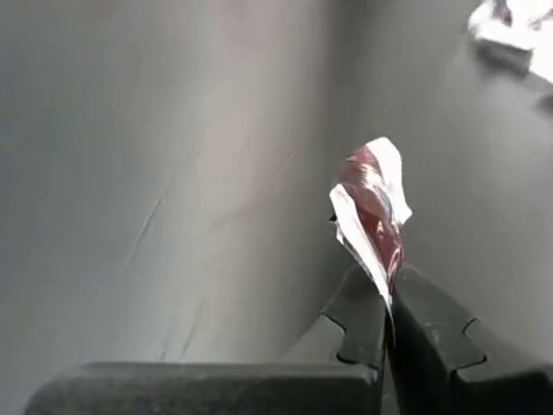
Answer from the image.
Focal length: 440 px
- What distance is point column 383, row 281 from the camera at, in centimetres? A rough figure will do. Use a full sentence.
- From where the picture was taken, point column 383, row 281 is about 9 cm away.
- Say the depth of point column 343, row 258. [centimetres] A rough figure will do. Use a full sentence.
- Relative to the camera, point column 343, row 258 sits at a depth of 15 cm.
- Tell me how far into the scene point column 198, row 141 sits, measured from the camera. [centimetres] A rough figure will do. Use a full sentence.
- The camera sees point column 198, row 141 at a depth of 18 cm.
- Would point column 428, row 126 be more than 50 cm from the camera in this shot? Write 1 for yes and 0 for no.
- 0
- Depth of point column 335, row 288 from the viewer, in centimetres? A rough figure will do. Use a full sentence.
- The depth of point column 335, row 288 is 15 cm.
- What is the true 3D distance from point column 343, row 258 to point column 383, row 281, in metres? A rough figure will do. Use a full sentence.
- The Euclidean distance from point column 343, row 258 to point column 383, row 281 measures 0.07 m.
